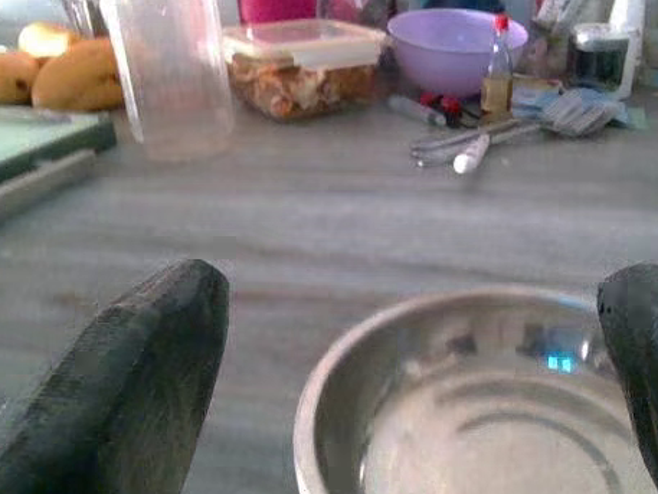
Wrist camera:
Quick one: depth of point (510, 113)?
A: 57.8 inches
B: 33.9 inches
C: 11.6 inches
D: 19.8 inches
D

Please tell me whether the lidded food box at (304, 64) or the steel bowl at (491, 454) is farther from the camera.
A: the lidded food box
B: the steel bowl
A

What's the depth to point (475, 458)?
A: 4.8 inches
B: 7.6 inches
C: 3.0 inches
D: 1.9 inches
B

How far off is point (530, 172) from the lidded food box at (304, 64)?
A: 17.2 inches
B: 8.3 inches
B

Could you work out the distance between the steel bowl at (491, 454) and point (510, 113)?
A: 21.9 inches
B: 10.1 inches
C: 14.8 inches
C

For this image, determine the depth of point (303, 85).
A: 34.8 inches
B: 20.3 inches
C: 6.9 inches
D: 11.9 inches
B

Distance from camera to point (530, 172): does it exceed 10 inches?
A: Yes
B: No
A

